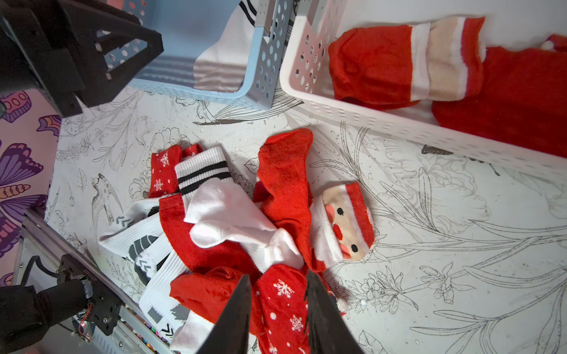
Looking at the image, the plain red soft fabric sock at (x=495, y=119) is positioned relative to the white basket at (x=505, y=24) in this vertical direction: down.
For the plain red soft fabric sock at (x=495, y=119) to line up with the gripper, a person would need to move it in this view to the left.
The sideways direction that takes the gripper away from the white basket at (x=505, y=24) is left.
